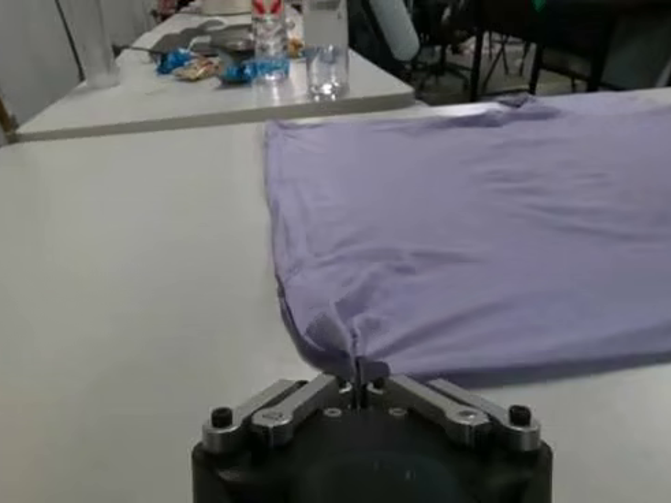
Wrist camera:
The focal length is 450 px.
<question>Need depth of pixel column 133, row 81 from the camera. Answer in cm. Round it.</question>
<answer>approximately 88 cm</answer>
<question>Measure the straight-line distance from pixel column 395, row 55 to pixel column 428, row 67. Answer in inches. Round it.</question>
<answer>approximately 72 in</answer>
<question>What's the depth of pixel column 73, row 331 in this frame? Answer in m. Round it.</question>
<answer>approximately 0.27 m</answer>
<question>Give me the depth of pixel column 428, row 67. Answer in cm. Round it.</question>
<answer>approximately 387 cm</answer>
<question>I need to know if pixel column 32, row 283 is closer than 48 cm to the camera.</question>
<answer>yes</answer>
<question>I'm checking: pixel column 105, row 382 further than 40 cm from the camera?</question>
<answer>no</answer>
